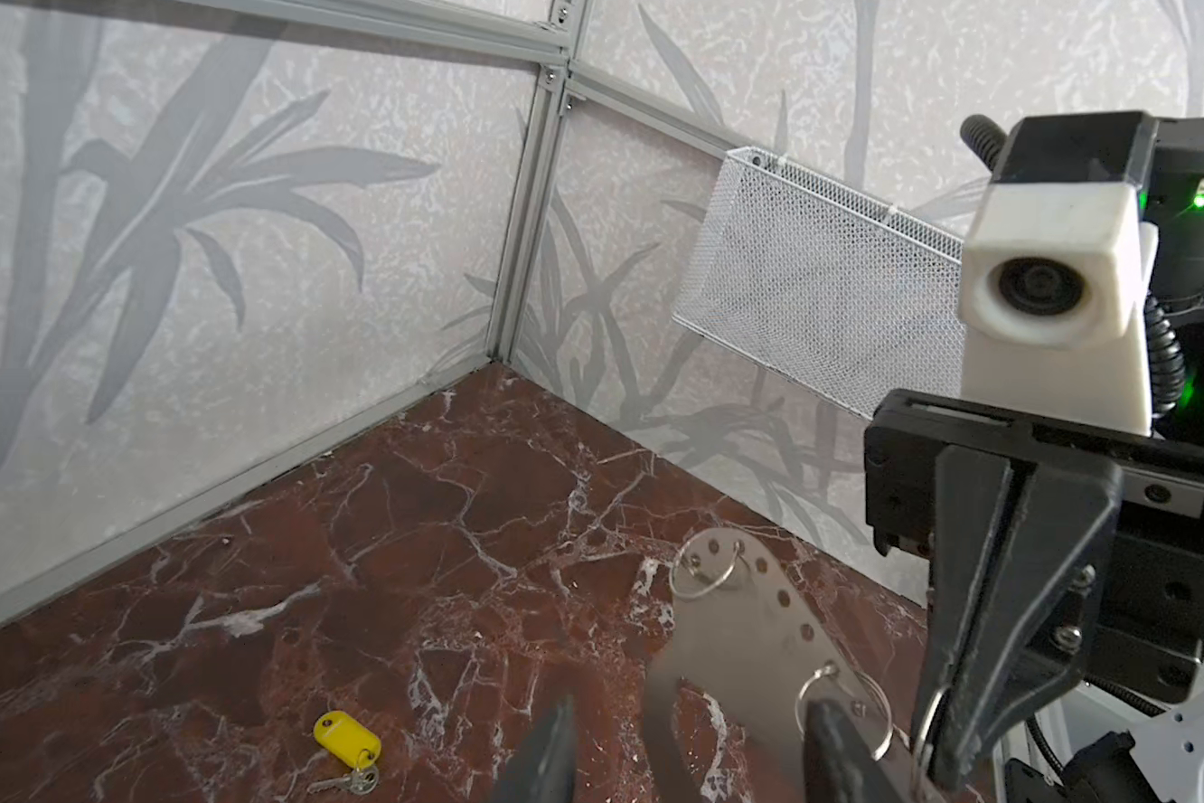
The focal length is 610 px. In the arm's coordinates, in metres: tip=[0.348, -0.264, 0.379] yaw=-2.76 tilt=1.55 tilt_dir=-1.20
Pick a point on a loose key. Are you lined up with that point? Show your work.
Loose key: pixel (345, 737)
Spot straight below the gripper: below the image
Offset right in the image: about -0.126 m
Offset up in the image: about 0.206 m
Image right, in the arm's axes = (cos(yaw), sin(yaw)) = (cos(-2.76), sin(-2.76)) = (-0.928, -0.372)
Image up, in the arm's axes = (-sin(yaw), cos(yaw)) = (0.372, -0.928)
Move = offset right * image right + offset up * image up = -0.126 * (-0.928, -0.372) + 0.206 * (0.372, -0.928) = (0.194, -0.144) m
Goal = tip + move = (0.348, -0.264) + (0.194, -0.144) = (0.542, -0.408) m
Length of the move = sqrt(0.194^2 + (-0.144)^2) = 0.242 m
Lined up (within 0.02 m)? 0.242 >= 0.02, so no
